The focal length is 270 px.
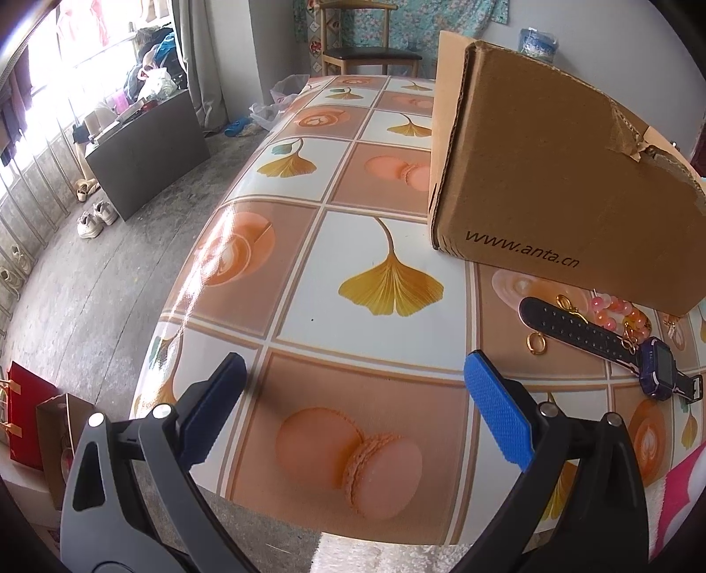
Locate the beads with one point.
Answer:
[617, 312]

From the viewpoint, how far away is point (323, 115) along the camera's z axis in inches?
10.68

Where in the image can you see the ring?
[536, 342]

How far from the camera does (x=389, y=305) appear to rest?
133mm

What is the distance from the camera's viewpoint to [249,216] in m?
0.171

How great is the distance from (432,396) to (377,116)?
0.290 m

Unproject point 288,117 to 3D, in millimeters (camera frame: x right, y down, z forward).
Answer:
(-83, -204, 289)

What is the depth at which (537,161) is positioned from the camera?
0.281 ft

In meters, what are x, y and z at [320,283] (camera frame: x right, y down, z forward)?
(-0.018, 0.002, 0.140)

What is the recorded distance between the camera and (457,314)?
13.0cm

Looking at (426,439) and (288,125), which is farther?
(288,125)

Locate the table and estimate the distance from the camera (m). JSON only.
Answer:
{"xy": [309, 247], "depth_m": 0.154}

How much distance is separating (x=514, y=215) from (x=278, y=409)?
0.460ft

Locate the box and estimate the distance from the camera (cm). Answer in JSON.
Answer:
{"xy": [565, 184], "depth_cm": 8.8}

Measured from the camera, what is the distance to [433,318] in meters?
0.129

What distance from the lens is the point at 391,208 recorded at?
0.175 metres

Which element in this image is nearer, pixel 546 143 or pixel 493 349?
pixel 546 143

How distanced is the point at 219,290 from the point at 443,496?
0.150 meters

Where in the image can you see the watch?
(617,348)

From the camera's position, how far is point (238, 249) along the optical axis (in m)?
0.153

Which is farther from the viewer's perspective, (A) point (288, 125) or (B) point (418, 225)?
(A) point (288, 125)

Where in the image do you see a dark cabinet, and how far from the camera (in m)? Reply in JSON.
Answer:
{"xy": [146, 150], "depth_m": 0.817}

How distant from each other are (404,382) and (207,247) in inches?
5.70
